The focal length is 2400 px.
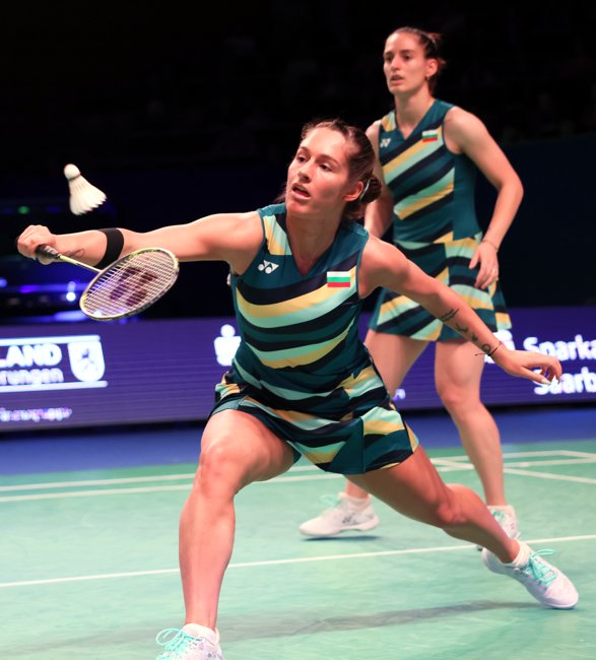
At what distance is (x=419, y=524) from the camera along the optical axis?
33.3 feet

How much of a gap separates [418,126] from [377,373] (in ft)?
8.69

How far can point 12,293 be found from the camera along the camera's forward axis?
21125 millimetres

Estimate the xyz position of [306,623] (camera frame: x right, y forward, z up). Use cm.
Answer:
(2, 719, -88)

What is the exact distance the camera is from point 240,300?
6508 millimetres

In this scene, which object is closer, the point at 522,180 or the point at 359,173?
the point at 359,173

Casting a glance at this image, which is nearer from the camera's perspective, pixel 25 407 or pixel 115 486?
pixel 115 486

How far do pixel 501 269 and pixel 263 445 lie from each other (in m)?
16.1

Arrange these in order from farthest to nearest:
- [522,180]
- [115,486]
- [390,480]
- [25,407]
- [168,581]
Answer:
[522,180], [25,407], [115,486], [168,581], [390,480]

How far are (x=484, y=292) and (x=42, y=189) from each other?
13.8m

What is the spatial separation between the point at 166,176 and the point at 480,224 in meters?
3.09

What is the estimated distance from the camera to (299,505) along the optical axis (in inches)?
441

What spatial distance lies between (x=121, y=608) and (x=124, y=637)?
0.66m

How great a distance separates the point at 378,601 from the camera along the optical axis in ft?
25.2

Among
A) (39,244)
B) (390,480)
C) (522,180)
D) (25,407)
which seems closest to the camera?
(39,244)

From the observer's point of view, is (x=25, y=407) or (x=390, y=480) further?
(x=25, y=407)

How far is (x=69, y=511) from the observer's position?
11203 mm

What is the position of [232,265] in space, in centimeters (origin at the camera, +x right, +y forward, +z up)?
(-18, 650, 17)

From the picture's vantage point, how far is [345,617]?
24.0 feet

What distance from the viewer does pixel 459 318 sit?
6.74 m

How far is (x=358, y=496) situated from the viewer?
9.78 metres

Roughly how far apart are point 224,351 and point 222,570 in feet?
34.8

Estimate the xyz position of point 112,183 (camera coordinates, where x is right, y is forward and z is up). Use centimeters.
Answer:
(-177, 2280, 139)
